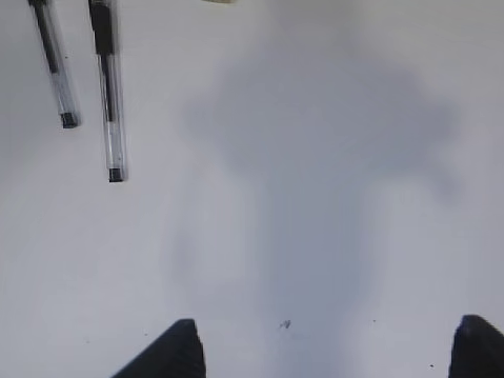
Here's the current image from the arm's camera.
Prompt: Is the gripper currently to the right of the pens @ <52, 55>, so that it must move left?
Response: Yes

Prompt: how much further does the gripper need to advance to be level with the pens @ <52, 55>
Measure in millimeters. No need to be exact.
Response: 261

Prompt: What vertical offset, in the gripper frame, lies between the pens @ <52, 55> and the gripper's approach axis in millimeters? No need to be exact.
Response: up by 33

